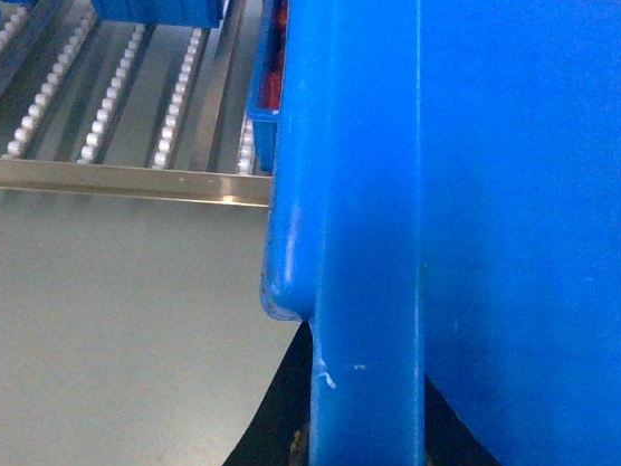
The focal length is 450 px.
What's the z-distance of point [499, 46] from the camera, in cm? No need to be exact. It's roughly 26 cm from the lens.
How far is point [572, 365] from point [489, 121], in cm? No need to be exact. Looks like 13 cm.
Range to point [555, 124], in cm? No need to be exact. 25 cm from the camera.
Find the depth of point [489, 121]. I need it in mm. I'd estimate 247 mm.
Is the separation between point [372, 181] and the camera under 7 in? Yep
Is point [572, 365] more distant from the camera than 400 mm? Nope
